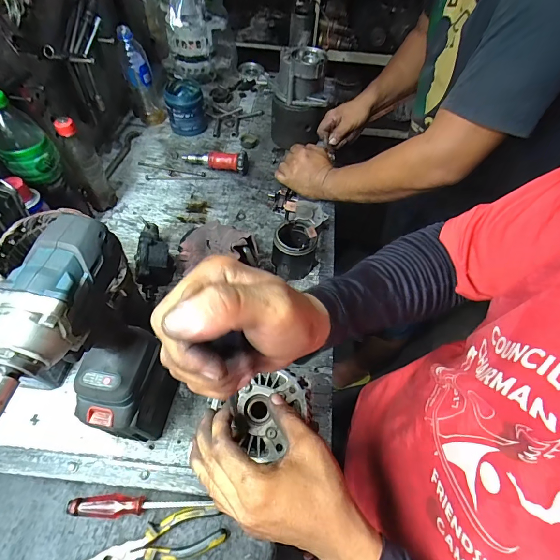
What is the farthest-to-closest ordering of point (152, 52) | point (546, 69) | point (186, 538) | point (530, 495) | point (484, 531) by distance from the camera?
1. point (152, 52)
2. point (186, 538)
3. point (546, 69)
4. point (484, 531)
5. point (530, 495)

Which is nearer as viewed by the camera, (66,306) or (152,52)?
(66,306)

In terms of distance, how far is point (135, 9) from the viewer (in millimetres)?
912

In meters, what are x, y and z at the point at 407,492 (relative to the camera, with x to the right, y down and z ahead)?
(0.130, 0.216, 0.346)

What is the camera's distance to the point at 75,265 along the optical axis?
0.266m

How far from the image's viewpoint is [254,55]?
180.3cm

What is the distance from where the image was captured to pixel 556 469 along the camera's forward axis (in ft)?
0.673

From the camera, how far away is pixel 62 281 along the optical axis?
25.4cm

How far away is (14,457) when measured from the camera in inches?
18.98

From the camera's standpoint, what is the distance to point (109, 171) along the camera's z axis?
2.660 feet

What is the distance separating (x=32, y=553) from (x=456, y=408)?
560 millimetres

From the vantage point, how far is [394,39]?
152.2 centimetres

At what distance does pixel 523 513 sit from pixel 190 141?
915 millimetres

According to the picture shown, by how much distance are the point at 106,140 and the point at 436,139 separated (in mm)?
781

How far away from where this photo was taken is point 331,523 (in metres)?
0.267

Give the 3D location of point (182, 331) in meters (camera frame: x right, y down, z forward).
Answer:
(-0.047, 0.025, 0.164)

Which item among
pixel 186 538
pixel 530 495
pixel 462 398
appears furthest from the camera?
pixel 186 538

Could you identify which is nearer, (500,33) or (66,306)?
(66,306)

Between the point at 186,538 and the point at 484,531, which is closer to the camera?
the point at 484,531

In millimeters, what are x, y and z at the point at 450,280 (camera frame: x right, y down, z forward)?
(168, 1, 335)

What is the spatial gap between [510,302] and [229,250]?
0.426 metres

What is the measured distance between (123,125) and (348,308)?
0.912 m

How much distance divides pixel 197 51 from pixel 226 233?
2.152 ft
